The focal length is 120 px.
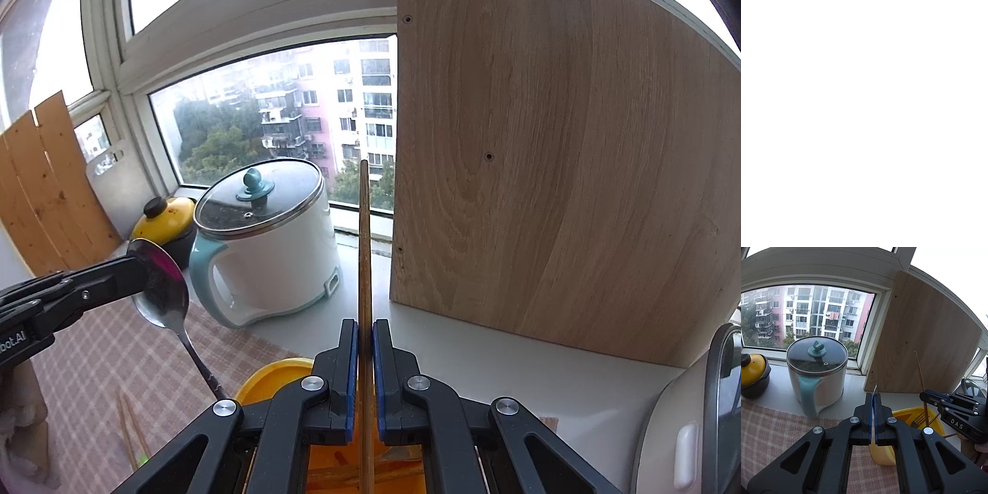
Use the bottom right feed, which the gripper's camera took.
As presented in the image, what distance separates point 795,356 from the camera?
248mm

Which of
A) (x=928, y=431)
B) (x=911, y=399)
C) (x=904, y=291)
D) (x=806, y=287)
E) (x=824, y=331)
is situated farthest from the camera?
(x=911, y=399)

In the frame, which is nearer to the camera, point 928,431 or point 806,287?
point 928,431

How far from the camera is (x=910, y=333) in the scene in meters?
0.323

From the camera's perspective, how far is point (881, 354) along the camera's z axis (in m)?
0.354

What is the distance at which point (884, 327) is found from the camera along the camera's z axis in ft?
1.012

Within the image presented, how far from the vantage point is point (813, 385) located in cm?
21.8

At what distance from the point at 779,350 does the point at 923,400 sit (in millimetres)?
554

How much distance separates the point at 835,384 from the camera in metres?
0.285

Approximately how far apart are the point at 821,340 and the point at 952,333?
46.7cm

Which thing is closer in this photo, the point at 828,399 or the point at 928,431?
the point at 928,431

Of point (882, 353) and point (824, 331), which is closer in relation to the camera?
point (882, 353)

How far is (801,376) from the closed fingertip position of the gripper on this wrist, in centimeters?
16.9

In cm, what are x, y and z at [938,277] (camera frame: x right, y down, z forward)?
(29.5, -37.9, 28.6)

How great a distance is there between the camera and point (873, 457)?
0.779 ft

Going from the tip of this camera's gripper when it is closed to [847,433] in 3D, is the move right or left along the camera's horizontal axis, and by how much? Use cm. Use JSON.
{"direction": "left", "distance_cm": 2.0}

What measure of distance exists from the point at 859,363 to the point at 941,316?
36.4cm

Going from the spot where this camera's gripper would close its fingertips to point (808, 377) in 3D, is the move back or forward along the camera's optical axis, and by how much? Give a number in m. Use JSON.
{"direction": "forward", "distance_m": 0.093}

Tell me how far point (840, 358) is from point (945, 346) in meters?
0.384

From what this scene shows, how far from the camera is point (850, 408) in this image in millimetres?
354

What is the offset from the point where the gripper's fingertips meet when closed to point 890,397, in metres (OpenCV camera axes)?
(0.089, 0.074, 0.300)

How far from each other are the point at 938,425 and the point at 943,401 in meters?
0.115

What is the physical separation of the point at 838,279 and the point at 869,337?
0.227 m

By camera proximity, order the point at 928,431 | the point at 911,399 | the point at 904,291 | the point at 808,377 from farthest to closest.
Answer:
the point at 911,399 > the point at 904,291 > the point at 808,377 > the point at 928,431

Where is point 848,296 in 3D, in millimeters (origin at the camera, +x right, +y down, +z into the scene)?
(-59, -249, 333)

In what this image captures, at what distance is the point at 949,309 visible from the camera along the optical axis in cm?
28.3

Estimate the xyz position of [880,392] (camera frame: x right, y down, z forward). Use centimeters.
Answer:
(6.3, 8.3, 44.2)
